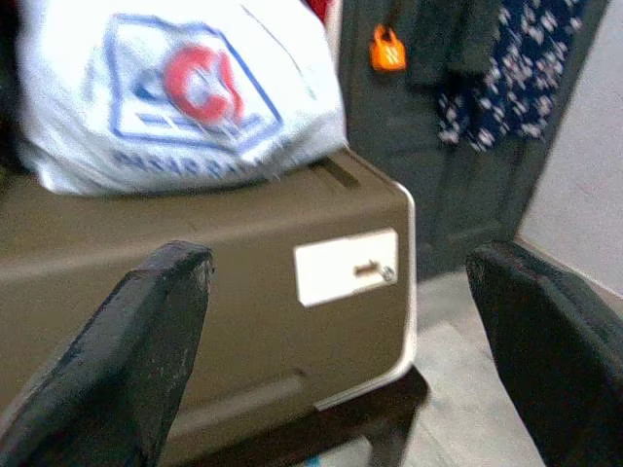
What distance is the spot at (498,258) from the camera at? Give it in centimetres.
Looks like 8.7 centimetres.
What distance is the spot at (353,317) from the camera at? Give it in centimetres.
Looks like 37.5 centimetres.
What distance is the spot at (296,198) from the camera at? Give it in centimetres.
Looks like 37.6 centimetres.
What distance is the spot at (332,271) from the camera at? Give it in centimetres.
Looks like 34.9 centimetres.
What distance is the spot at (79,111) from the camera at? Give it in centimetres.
Looks like 32.4 centimetres.
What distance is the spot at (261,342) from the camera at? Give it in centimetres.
Looks like 34.0 centimetres.
